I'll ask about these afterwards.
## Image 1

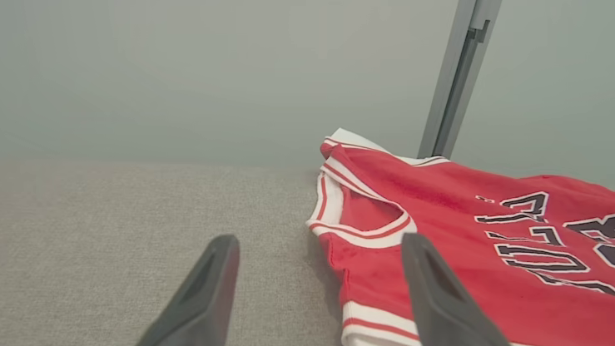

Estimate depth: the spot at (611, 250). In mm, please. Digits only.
294

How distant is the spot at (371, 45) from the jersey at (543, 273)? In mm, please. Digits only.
465

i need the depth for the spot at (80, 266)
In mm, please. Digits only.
253

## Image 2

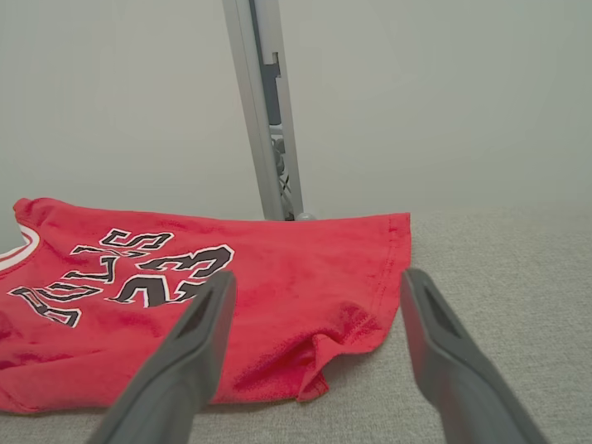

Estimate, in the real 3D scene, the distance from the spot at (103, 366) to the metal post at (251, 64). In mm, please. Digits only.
506

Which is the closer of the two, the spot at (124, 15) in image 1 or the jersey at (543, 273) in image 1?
jersey at (543, 273) in image 1

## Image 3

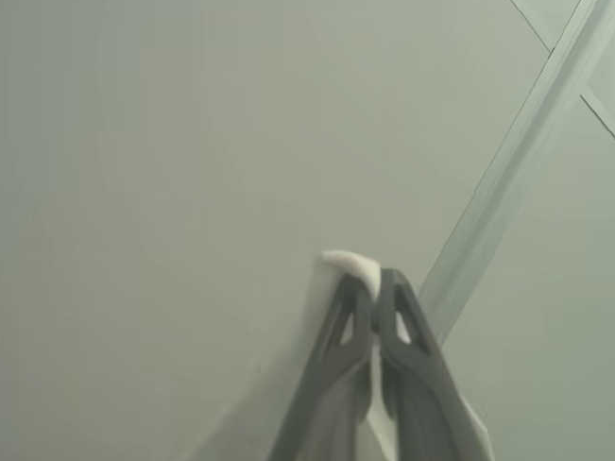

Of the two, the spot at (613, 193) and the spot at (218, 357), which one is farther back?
spot at (613, 193)

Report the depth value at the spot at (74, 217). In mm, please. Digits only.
387

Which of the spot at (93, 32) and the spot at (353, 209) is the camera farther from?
spot at (353, 209)

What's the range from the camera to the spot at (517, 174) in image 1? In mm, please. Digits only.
788

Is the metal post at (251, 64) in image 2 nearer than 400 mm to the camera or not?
no

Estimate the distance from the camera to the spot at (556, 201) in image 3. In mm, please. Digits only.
553

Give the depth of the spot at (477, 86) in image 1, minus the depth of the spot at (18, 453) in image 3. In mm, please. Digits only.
314

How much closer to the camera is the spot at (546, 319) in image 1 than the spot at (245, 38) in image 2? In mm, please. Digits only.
370

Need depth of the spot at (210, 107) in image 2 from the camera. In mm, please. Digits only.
632

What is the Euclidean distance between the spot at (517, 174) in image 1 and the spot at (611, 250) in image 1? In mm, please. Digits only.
529

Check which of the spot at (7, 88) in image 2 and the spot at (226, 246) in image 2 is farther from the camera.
spot at (7, 88) in image 2

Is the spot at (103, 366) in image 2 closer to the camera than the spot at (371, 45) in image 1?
yes

